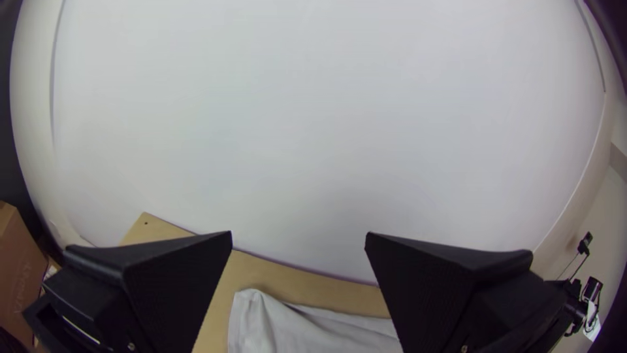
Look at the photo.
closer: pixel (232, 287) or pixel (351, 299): pixel (232, 287)
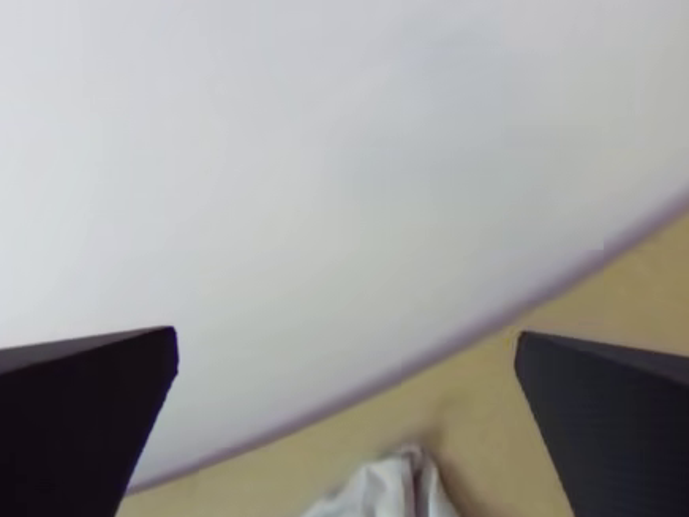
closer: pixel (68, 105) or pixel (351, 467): pixel (68, 105)
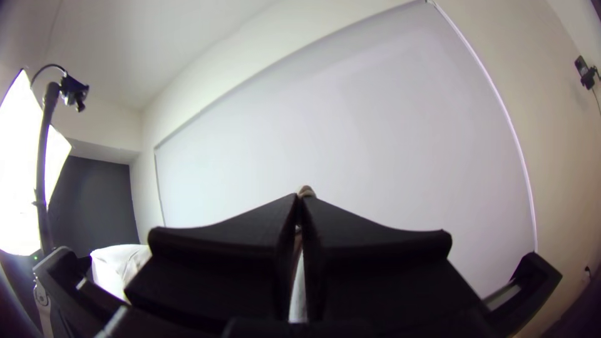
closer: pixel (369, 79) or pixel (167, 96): pixel (369, 79)
